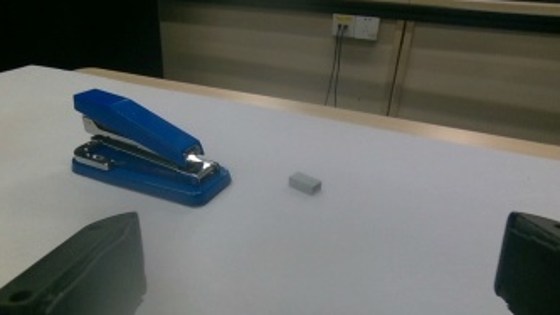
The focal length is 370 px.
Assuming grippers parked at each side edge of the image and the closer one picks things up, will the right gripper pick up the stapler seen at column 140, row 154?

No

Should someone behind the camera, looking the same way, grab the stapler with their right or left hand if they want to reach across their body?

Right

